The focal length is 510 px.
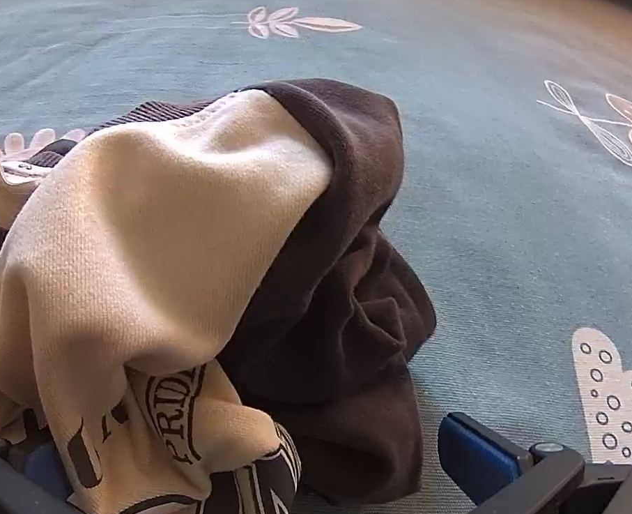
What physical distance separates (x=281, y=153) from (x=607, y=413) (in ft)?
0.742

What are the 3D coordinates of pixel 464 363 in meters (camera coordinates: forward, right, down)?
(0.250, 0.075, 0.052)

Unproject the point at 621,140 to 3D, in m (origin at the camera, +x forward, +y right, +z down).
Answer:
(0.411, 0.282, -0.111)

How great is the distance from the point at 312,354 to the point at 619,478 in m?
0.102

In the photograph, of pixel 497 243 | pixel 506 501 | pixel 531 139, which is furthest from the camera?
pixel 531 139

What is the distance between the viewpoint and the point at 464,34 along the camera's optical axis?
19.97 inches

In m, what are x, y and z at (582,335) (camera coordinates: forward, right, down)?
(0.266, 0.153, 0.042)

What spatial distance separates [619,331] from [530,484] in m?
0.245

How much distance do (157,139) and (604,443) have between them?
0.810 ft

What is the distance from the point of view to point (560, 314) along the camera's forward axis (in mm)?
275

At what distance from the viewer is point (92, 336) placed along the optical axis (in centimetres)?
8.8

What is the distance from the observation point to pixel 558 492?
0.234 ft

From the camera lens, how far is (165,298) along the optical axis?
99 mm

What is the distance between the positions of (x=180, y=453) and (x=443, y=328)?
0.182m

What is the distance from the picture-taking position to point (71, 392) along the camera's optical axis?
90mm

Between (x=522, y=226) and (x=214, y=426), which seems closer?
(x=214, y=426)

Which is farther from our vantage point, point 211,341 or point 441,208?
point 441,208

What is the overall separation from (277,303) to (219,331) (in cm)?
2.2

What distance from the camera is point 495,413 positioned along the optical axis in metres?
0.231

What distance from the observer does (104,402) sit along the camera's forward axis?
95 millimetres

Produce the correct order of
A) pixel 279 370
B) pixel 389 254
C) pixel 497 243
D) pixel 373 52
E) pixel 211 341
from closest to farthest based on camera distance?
pixel 211 341 < pixel 279 370 < pixel 389 254 < pixel 497 243 < pixel 373 52

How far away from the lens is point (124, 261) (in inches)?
3.81

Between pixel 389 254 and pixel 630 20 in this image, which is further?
pixel 630 20
